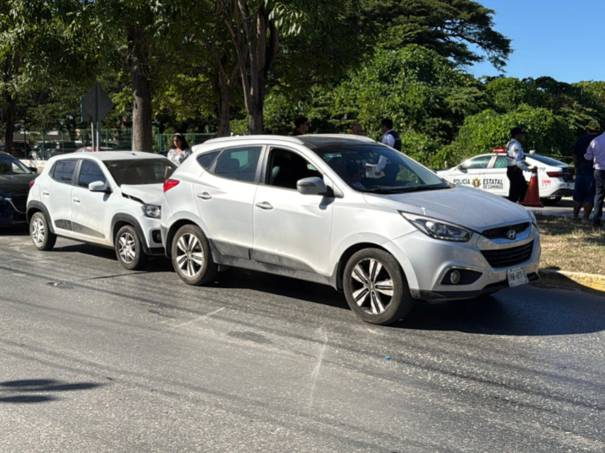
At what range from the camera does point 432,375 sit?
5.43 metres

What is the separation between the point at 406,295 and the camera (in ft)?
21.6

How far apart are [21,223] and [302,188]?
836cm

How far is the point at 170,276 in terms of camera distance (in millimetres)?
9242

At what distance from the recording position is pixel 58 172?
437 inches

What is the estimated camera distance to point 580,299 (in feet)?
26.3

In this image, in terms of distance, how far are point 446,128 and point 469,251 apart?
2428 centimetres

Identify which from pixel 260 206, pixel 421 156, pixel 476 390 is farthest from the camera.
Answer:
pixel 421 156

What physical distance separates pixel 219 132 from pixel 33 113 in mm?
31908

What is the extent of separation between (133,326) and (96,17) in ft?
27.8

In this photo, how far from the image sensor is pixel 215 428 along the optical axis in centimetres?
437

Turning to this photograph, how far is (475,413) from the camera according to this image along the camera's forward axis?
4679mm

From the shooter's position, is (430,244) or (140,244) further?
(140,244)

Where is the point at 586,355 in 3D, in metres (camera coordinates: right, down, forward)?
(2.22, 1.01, 5.94)

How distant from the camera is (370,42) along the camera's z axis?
54.6ft

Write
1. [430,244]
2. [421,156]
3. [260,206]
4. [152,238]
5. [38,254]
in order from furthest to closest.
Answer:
[421,156], [38,254], [152,238], [260,206], [430,244]

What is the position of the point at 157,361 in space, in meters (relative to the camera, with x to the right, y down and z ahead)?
(-1.12, 1.04, 5.72)

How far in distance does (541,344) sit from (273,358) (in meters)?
2.26

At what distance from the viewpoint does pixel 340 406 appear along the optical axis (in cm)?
477

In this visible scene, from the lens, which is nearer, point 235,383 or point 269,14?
point 235,383

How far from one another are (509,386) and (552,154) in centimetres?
2124

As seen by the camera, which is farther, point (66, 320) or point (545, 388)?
point (66, 320)

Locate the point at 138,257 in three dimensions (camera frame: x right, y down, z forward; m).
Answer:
(-2.11, 0.41, 9.54)
